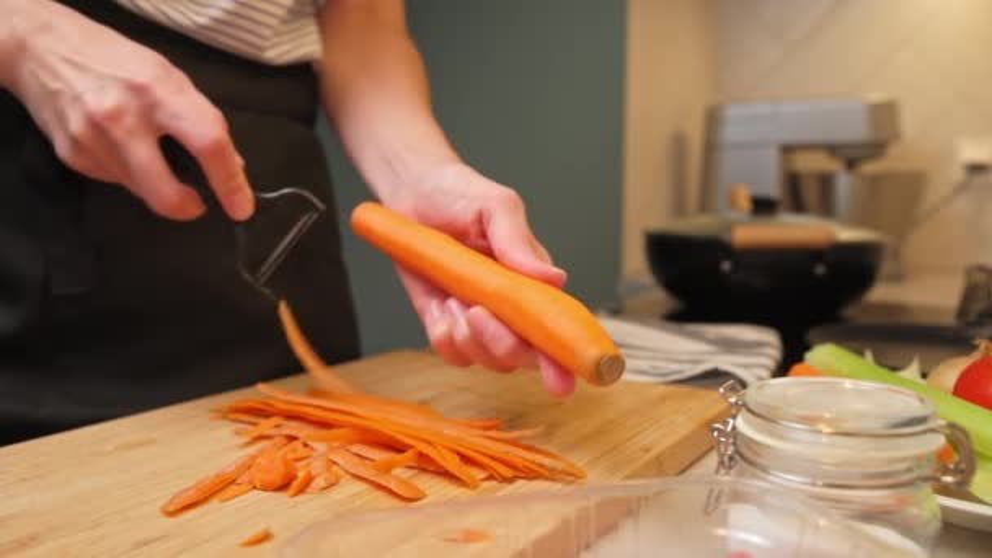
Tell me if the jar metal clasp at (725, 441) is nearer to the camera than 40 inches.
yes

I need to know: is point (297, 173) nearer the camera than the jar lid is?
no

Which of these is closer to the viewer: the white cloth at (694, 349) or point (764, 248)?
the white cloth at (694, 349)

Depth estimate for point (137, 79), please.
around 32.7 inches

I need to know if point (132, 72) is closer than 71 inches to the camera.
yes

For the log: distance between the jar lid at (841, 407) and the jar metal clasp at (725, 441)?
around 2.7 inches

